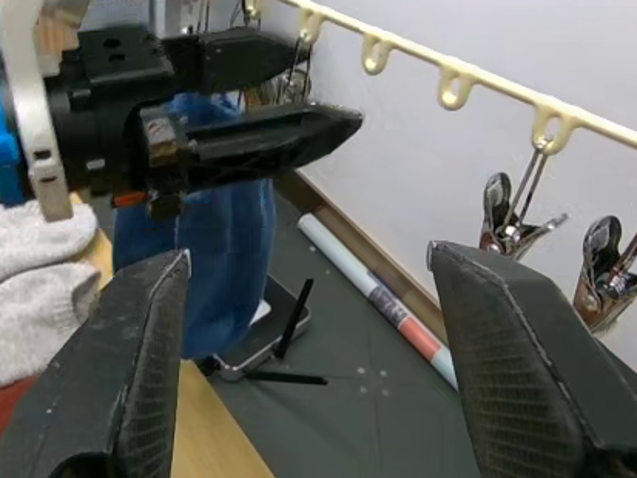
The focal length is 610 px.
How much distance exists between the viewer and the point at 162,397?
79 mm

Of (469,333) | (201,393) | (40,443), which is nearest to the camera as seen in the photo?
(40,443)

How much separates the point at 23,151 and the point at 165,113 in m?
0.050

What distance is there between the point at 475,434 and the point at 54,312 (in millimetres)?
351

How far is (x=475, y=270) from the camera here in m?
0.091

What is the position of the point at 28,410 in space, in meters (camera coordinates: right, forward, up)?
(-0.032, 0.064, -0.019)

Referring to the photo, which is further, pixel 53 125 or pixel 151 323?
pixel 53 125

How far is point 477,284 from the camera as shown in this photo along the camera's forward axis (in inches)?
3.52

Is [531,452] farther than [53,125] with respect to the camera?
No

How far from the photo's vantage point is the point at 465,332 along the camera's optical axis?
0.312 ft

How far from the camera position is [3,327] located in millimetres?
372

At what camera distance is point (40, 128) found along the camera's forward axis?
19.0 cm

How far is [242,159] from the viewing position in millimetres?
228

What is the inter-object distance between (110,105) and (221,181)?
0.053 meters

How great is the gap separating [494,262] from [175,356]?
49 mm

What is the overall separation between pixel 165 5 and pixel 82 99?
93.6 cm

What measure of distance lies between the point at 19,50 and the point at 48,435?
0.162m

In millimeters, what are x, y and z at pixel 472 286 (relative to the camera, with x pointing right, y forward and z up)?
(22, 91, -7)

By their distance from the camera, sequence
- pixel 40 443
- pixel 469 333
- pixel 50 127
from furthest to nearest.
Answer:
pixel 50 127
pixel 469 333
pixel 40 443

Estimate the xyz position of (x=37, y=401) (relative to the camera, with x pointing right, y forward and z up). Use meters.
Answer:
(-0.031, 0.065, -0.018)

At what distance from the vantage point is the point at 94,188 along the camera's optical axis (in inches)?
8.61

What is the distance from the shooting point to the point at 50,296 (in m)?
0.394

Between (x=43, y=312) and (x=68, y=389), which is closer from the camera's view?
(x=68, y=389)
